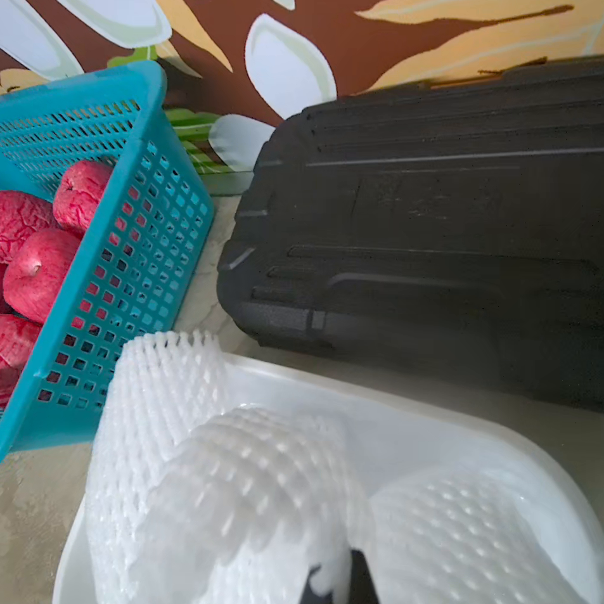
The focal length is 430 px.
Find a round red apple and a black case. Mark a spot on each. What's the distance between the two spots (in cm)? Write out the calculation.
Round red apple: at (35, 275), depth ≈ 32.3 cm
Black case: at (487, 232), depth ≈ 18.4 cm
Offset across the image ≈ 29.2 cm
Depth offset = 32.3 − 18.4 = 13.9 cm
Distance = √(offset across the image² + depth offset²) = √(29.2² + 13.9²) = 32.3 cm
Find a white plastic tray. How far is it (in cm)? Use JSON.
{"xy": [407, 436], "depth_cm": 17.3}
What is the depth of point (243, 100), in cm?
32.0
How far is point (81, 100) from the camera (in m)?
0.329
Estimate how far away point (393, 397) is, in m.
0.180
